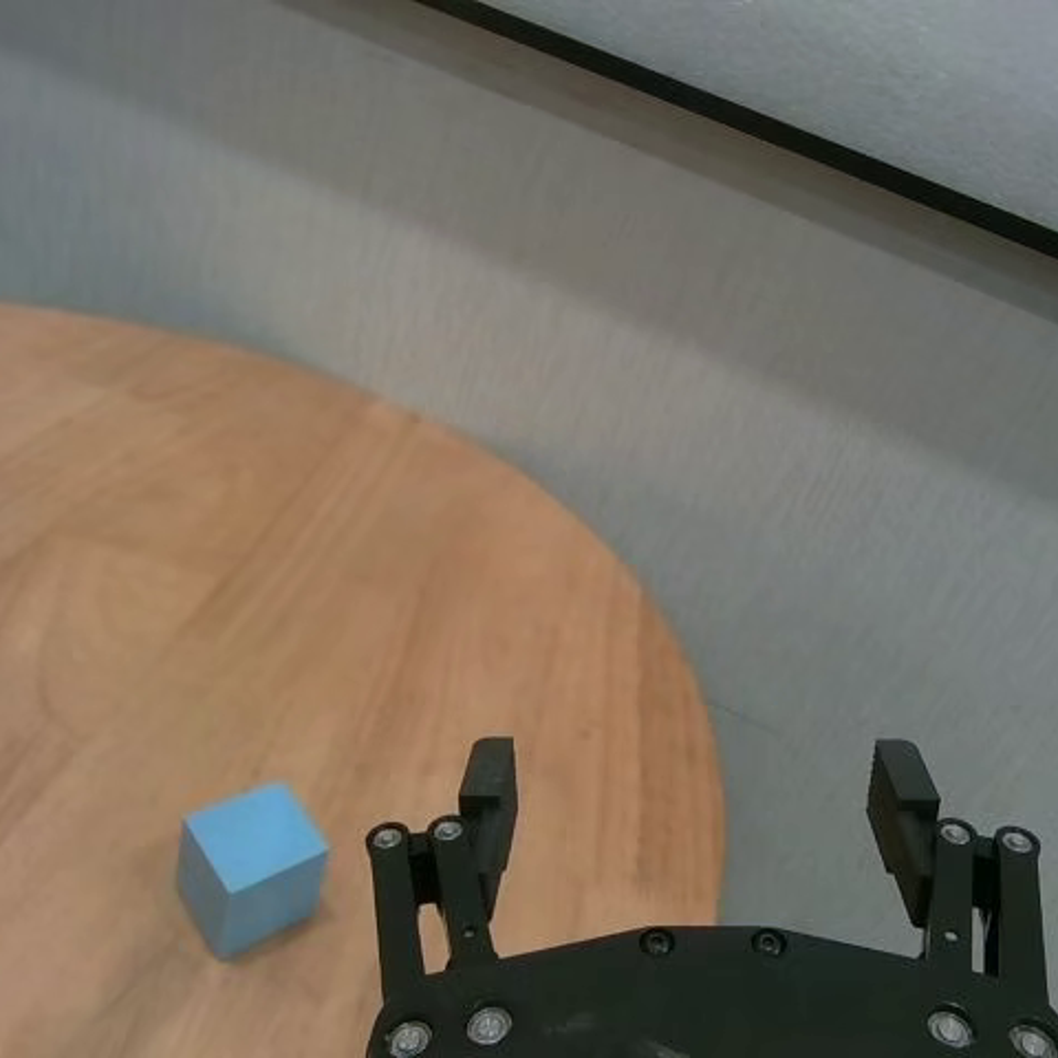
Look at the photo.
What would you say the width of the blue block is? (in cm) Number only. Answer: 4.2
